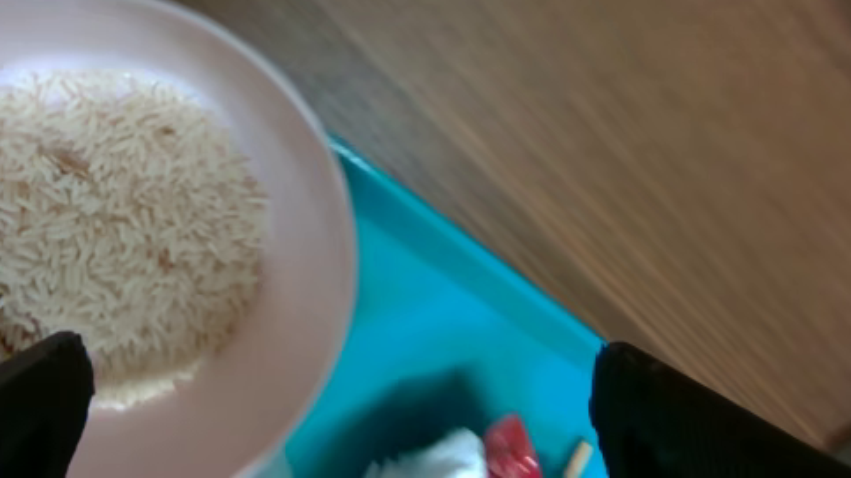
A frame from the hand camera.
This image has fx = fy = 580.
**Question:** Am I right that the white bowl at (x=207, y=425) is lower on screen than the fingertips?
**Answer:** yes

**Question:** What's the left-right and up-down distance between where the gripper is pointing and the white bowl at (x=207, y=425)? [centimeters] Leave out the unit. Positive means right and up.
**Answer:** -3.5, -5.4

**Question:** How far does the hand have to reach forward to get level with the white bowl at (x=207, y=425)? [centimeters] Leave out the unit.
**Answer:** 3.2

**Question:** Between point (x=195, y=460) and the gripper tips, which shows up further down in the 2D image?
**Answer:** point (x=195, y=460)

